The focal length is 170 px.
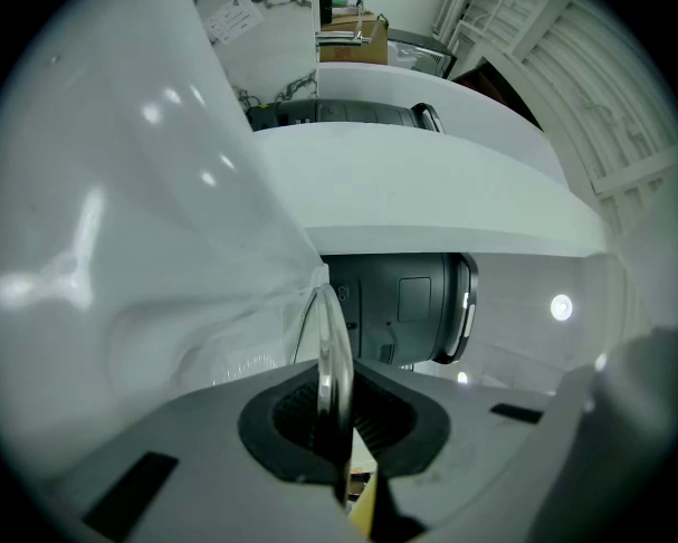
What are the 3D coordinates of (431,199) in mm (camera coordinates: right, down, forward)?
(155, -120, 249)

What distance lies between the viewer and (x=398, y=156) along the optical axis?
0.833ft

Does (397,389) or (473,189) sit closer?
(397,389)

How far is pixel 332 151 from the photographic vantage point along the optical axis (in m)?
0.251

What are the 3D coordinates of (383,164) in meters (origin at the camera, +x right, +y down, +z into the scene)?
(0.075, -0.179, 0.252)

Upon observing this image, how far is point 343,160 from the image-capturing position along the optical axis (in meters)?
0.250

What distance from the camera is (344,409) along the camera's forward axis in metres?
0.078

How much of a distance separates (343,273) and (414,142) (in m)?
0.390

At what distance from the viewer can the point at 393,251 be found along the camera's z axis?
1.595 feet

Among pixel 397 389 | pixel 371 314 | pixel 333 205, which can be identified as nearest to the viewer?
pixel 397 389

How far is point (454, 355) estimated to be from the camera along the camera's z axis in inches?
22.18

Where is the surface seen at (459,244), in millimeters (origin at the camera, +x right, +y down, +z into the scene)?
(310, -71, 379)

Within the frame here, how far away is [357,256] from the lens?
1.740 feet

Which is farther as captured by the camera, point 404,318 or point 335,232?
point 404,318

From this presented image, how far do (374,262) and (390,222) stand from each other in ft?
0.971

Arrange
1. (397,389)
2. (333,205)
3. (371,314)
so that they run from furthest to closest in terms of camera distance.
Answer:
(371,314) > (333,205) > (397,389)

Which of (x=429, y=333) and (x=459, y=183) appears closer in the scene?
(x=459, y=183)

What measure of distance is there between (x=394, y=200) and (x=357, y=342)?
1.574ft

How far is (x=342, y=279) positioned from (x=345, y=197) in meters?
0.318

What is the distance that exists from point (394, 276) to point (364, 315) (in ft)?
0.537

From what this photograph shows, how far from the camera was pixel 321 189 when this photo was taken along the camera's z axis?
0.245m

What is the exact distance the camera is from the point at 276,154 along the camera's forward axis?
0.249m

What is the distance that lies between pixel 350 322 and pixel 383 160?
467 mm
